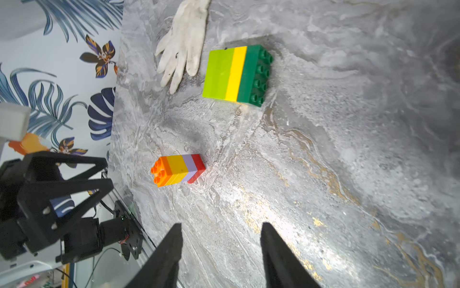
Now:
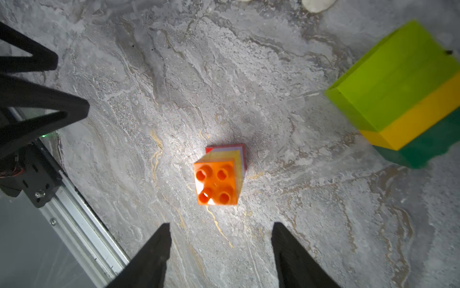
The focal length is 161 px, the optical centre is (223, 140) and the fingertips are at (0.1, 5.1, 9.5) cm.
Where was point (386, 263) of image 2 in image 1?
[315, 179]
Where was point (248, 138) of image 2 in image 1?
[199, 149]
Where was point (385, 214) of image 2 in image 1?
[285, 141]
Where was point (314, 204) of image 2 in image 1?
[244, 164]
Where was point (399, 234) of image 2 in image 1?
[304, 148]
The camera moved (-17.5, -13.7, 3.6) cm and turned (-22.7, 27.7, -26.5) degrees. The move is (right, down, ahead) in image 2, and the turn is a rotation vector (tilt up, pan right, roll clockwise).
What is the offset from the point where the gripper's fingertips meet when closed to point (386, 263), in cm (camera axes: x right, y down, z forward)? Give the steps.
Match in image 1: (315, 179)
Lens distortion: small
Corrected for the turn = (315, 179) rotated by (22.7, -27.7, 26.5) degrees = (220, 129)
Parallax in x = 220 − 386 = -166 px
Pixels from centre = 220 − 223 = -3 px
Depth = (focal length × move right − pixels from centre × move ahead) ÷ parallax = (161 × (-17.5) − (-3) × 3.6) ÷ (-166) = (-2817.5 − (-10.8)) ÷ (-166) = -2806.7 ÷ (-166) = 16.9 cm
Right of the camera ≈ 17.2 cm
Down from the camera ≈ 12.0 cm
Offset = (right, down, depth) − fingertips = (17.2, 12.0, 16.9) − (0.1, 5.1, 9.5) = (17.1, 6.9, 7.4) cm
Would the fingertips close on that exact spot? no
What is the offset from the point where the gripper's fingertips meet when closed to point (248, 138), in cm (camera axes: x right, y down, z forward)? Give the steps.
Match in image 1: (199, 149)
Lens distortion: small
Corrected for the turn = (199, 149) rotated by (22.7, -27.7, 26.5) degrees = (117, 40)
Parallax in x = 117 − 248 = -131 px
Pixels from centre = 117 − 223 = -106 px
Depth = (focal length × move right − pixels from centre × move ahead) ÷ parallax = (161 × (-17.5) − (-106) × 3.6) ÷ (-131) = (-2817.5 − (-381.6)) ÷ (-131) = -2435.9 ÷ (-131) = 18.6 cm
Right of the camera = (x − centre x) × depth ÷ focal length = (248 − 223) × 18.6 ÷ 161 = 2.9 cm
Down from the camera = (y − centre y) × depth ÷ focal length = (138 − 140) × 18.6 ÷ 161 = -0.2 cm
Offset = (right, down, depth) − fingertips = (2.9, -0.2, 18.6) − (0.1, 5.1, 9.5) = (2.8, -5.3, 9.1) cm
Would the fingertips close on that exact spot? no
